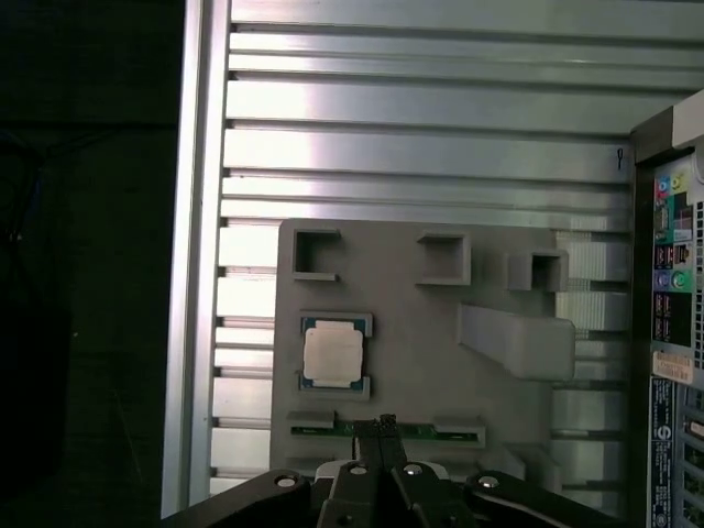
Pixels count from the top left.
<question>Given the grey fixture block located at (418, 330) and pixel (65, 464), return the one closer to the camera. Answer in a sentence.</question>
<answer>In the comparison between the grey fixture block located at (418, 330) and pixel (65, 464), the closer to the camera is the grey fixture block located at (418, 330).</answer>
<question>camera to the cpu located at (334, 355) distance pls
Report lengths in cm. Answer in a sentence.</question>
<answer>The z-distance from the camera to the cpu located at (334, 355) is 32.5 cm.</answer>
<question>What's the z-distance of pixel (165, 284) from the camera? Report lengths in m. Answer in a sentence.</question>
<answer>From the viewpoint of this photo, pixel (165, 284) is 1.187 m away.</answer>
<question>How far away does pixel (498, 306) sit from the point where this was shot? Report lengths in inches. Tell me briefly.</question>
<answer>Pixel (498, 306) sits 13.4 in from the camera.</answer>
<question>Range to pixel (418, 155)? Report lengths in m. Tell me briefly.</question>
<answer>The depth of pixel (418, 155) is 0.351 m.</answer>
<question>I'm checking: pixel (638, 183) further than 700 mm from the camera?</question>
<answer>No.</answer>
